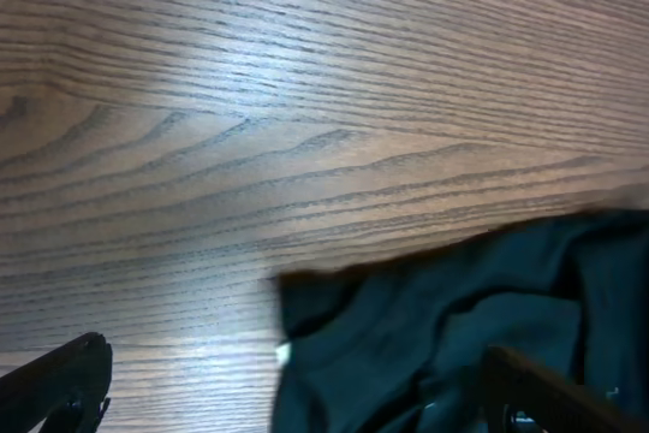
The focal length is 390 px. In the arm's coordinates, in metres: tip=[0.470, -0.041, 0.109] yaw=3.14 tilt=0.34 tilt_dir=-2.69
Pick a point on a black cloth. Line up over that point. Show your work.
Black cloth: pixel (555, 288)
Where the gripper would land: (227, 216)
Gap right in the image ≈ 0.230 m
Gap up in the image ≈ -0.069 m
Image right, in the arm's axes = (cos(yaw), sin(yaw)) = (cos(3.14), sin(3.14)) = (-1.000, 0.002)
Image up, in the arm's axes = (-sin(yaw), cos(yaw)) = (-0.002, -1.000)
Move = gap right · image right + gap up · image up = 0.230 · (-1.000, 0.002) + (-0.069) · (-0.002, -1.000) = (-0.230, 0.069) m
Target = tip + move = (0.470, -0.041) + (-0.230, 0.069) = (0.240, 0.028) m
Distance to move = √((-0.230)² + 0.069²) = 0.240 m
Lined up before moving (within 0.02 m)? 0.240 ≥ 0.02, so no
